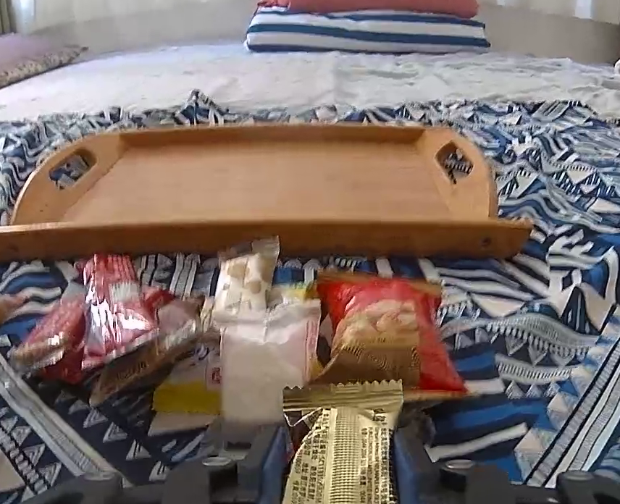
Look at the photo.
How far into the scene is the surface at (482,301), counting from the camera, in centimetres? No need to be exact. 29 centimetres
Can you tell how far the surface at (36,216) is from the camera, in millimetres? 372 millimetres
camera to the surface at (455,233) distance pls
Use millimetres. 333 millimetres
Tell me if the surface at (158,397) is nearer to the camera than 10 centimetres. no
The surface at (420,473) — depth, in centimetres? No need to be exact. 10 centimetres
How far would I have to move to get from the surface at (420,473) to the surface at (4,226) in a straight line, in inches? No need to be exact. 15 inches
